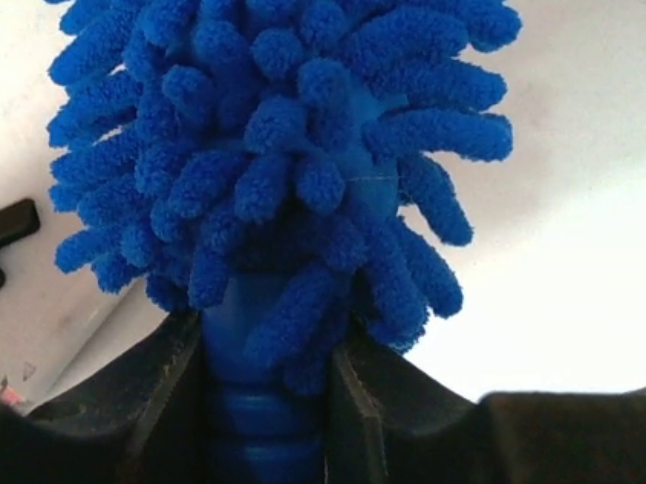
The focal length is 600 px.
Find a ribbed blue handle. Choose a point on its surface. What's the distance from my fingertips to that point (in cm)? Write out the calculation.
Where the fingertips would meet: pixel (262, 298), depth: about 14.9 cm
Ribbed blue handle: pixel (264, 432), depth: about 10.5 cm
Ahead = object depth - fingertip depth = 10.5 - 14.9 = -4.4 cm
Right of the fingertips: about 0.1 cm
Down from the fingertips: about 1.8 cm
Distance = sqrt(ahead^2 + right^2 + down^2) = sqrt((-4.4)^2 + 0.1^2 + 1.8^2) = 4.8 cm
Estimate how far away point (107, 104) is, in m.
0.112
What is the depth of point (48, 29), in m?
0.359
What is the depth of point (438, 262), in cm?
11.8
